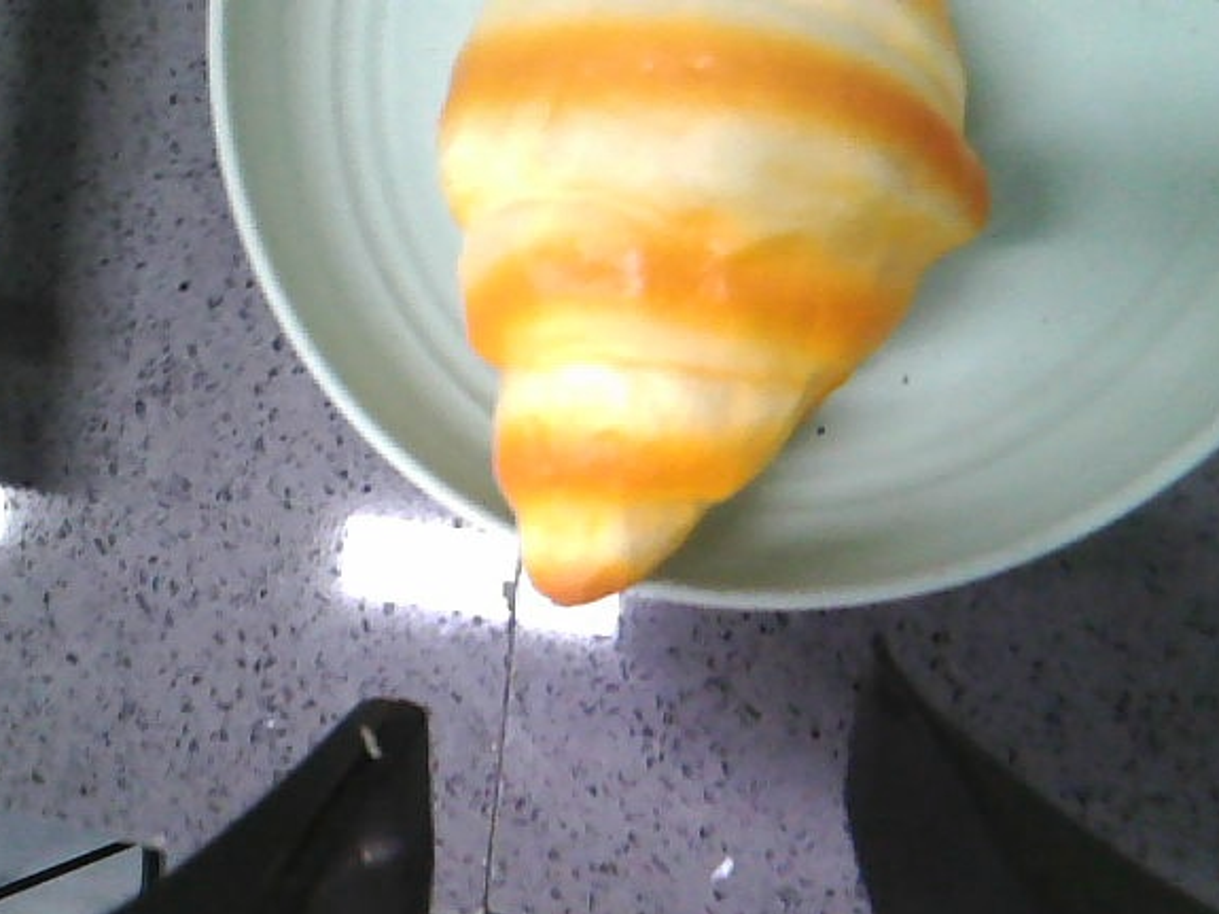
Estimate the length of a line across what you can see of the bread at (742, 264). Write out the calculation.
Actual size ≈ 7.8 cm
Edge pixels: (467, 313), (983, 223)
Size in the image = √((983 - 467)² + (313 - 223)²) = 524 px
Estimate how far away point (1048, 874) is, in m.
0.08
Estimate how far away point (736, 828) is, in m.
0.20
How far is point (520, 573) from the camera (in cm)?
21.1
